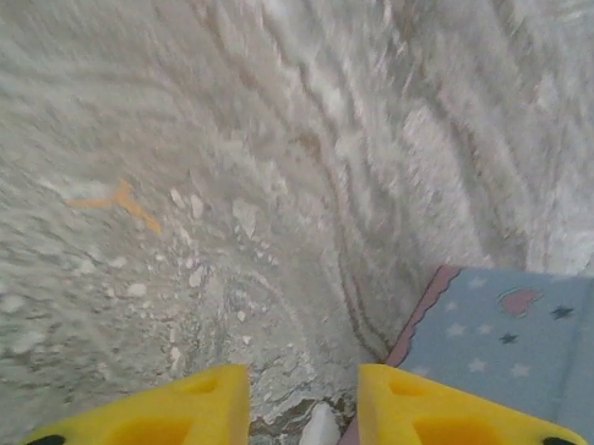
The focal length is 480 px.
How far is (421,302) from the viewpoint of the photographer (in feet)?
0.648

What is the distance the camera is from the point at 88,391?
9.7 cm

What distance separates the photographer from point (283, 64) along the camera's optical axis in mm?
136

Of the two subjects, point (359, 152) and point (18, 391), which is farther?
point (359, 152)

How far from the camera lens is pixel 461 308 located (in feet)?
0.608

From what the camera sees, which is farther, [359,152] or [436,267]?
[436,267]

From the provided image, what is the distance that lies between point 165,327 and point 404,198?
11.1 centimetres

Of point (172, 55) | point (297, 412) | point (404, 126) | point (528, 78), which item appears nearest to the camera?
point (172, 55)

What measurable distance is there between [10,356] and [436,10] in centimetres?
20.0

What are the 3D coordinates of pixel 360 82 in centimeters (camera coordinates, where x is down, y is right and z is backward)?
(-4.8, 2.2, -16.4)

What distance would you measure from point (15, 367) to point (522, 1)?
31.8 centimetres

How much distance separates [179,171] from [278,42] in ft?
0.165

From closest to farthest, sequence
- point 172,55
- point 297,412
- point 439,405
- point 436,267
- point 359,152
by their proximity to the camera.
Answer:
point 439,405
point 172,55
point 297,412
point 359,152
point 436,267

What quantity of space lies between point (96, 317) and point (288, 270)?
0.057 metres

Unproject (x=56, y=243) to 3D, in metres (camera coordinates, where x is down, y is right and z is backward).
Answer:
(0.004, -0.046, -0.091)

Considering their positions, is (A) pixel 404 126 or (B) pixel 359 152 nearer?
(B) pixel 359 152

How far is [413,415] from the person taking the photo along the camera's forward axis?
0.229 ft

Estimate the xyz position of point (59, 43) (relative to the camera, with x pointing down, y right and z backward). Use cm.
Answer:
(-3.4, -4.5, -9.0)

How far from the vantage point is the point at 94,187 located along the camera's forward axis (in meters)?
0.096

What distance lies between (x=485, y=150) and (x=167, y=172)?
19.1 centimetres

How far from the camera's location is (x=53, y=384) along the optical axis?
9.2 cm

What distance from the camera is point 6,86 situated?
0.275 feet

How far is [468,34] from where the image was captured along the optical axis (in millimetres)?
229
